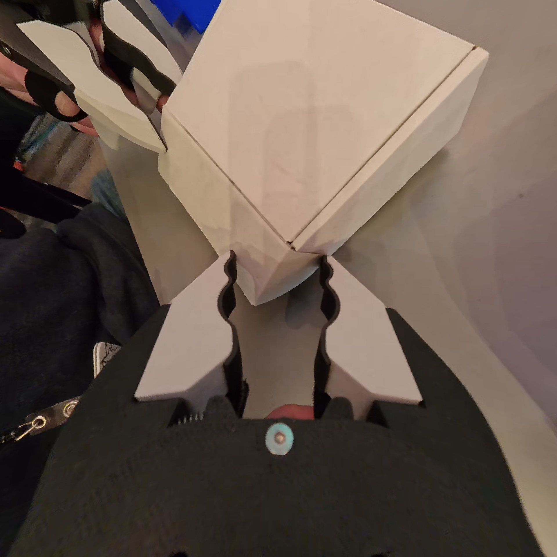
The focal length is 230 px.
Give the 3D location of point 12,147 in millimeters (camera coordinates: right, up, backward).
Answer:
(-343, 169, -302)

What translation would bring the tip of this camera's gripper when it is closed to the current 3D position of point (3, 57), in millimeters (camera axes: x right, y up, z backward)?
(-194, 141, -12)

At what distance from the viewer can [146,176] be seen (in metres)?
0.273

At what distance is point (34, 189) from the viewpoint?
0.383 meters

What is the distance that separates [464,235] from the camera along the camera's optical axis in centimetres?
13.2

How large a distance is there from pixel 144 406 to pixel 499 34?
0.252m

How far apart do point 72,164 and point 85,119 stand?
244.1 cm

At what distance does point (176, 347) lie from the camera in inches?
2.94

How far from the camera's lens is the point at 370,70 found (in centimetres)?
10.5

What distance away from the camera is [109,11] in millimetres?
167

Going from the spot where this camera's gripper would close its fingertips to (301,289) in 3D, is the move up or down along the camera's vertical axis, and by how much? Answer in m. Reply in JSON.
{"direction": "down", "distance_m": 0.023}

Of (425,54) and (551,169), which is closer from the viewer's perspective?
(425,54)

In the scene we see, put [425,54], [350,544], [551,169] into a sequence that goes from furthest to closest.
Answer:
[551,169], [425,54], [350,544]

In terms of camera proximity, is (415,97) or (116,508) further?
(415,97)

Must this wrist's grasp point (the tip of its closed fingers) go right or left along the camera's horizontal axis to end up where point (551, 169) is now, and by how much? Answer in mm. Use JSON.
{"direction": "right", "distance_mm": 138}

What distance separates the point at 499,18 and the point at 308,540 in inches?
9.94

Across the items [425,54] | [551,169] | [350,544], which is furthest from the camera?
[551,169]

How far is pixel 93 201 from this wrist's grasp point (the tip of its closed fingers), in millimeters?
353

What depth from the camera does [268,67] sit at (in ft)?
0.417

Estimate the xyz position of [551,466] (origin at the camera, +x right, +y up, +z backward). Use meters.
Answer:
(0.123, -0.085, -0.106)

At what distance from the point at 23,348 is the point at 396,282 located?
267 millimetres

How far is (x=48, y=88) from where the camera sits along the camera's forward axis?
158 mm

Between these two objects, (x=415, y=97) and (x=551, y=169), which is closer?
(x=415, y=97)

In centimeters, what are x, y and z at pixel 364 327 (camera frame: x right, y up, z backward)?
(3.0, -1.7, -8.3)

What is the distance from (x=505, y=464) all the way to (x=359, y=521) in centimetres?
3.6

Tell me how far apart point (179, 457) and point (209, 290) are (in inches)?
2.43

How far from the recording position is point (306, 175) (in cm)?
11.6
